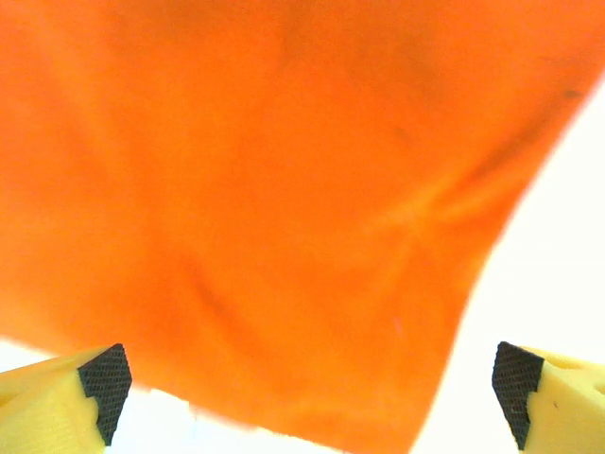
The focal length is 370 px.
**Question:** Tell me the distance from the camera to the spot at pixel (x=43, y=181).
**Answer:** That's 5.6 in.

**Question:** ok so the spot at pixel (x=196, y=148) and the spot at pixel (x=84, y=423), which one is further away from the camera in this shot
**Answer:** I'd go with the spot at pixel (x=196, y=148).

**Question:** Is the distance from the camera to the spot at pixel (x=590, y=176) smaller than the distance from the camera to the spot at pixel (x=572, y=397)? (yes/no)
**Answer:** no

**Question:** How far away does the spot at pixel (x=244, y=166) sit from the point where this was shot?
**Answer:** Maybe 5.6 in.

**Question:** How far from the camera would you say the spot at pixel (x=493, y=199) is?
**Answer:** Maybe 5.6 in.

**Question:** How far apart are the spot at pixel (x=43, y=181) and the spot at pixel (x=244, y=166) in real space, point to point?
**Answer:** It comes to 3.1 in.

